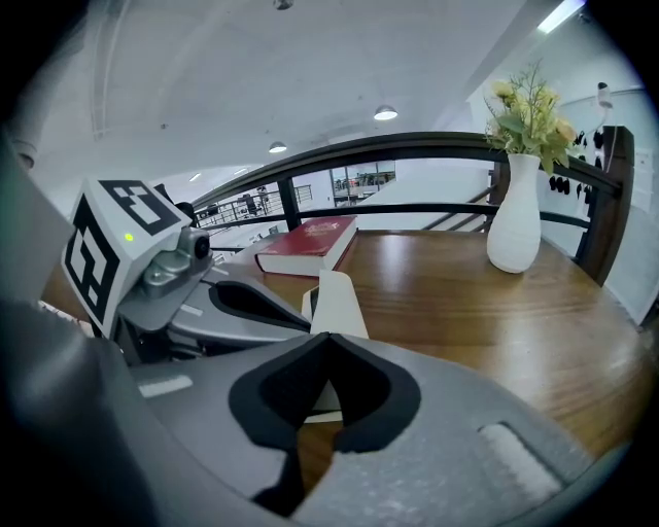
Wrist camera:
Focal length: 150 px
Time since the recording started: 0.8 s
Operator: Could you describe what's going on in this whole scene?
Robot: A grey gripper with black finger pads reaches over a wooden table, close to a pale cream object. Also on the table are a thick red book and a white vase of flowers. Behind it are a dark railing and a bright indoor space with ceiling lights.
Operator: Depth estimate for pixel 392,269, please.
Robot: From where the picture was taken, pixel 392,269 is about 0.273 m away.
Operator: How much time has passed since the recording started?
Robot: 0.8 seconds have passed since the recording started.
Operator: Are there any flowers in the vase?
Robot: Yes, the vase holds pale flowers with green leaves.
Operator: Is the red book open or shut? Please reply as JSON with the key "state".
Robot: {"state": "shut"}
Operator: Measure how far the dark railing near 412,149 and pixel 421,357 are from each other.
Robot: The distance from the dark railing near 412,149 to pixel 421,357 is 0.525 m.
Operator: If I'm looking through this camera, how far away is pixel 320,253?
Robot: The distance between the camera and pixel 320,253 comes out to 0.263 m.
